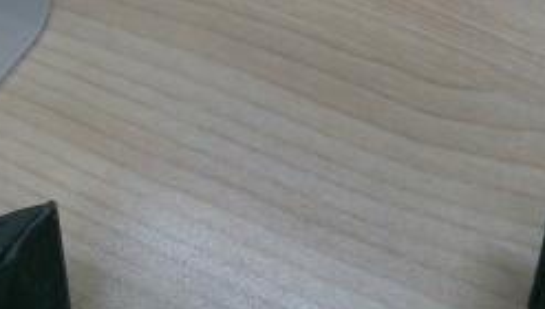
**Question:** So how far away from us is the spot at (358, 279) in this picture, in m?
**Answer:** approximately 0.099 meters

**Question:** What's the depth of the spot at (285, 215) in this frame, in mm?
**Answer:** approximately 106 millimeters

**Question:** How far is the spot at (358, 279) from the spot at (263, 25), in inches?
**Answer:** approximately 2.9 inches

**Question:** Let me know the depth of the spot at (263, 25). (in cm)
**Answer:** approximately 13.4 centimeters

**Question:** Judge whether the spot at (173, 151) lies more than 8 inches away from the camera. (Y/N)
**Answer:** N

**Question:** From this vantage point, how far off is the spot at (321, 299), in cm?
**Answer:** approximately 9.6 centimeters

